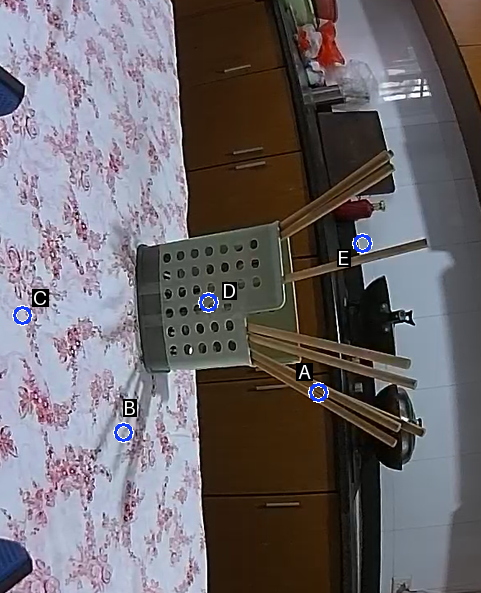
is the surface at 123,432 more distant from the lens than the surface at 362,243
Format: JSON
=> {"estimate": false}
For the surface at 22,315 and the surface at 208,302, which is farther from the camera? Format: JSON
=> {"estimate": "surface at 208,302"}
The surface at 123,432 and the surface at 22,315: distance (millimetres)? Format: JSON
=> {"estimate_mm": 163}
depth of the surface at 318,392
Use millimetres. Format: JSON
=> {"estimate_mm": 420}
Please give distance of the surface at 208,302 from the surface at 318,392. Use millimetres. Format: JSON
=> {"estimate_mm": 133}
